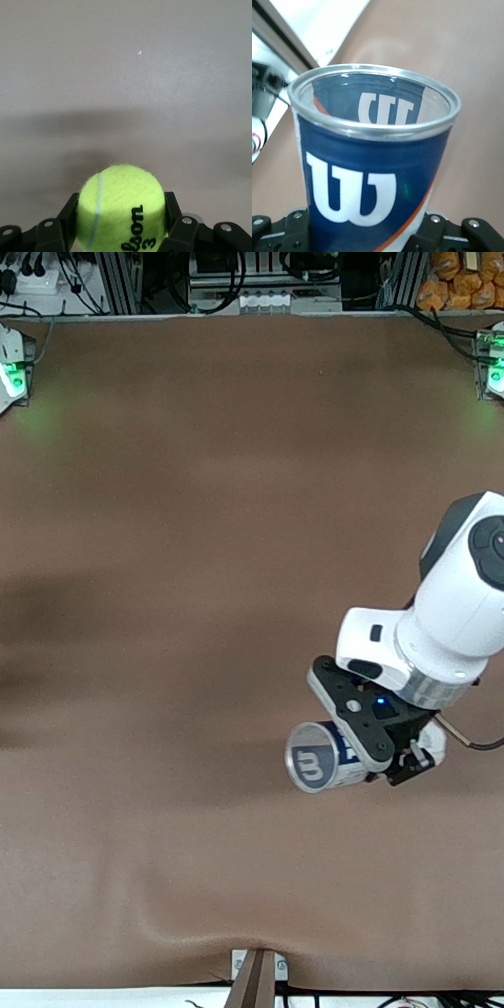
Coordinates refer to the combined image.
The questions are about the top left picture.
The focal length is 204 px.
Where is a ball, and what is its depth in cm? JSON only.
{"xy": [120, 210], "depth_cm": 11.5}
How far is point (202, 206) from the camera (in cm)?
28.2
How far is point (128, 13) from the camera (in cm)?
24.7
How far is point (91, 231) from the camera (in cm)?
11.4
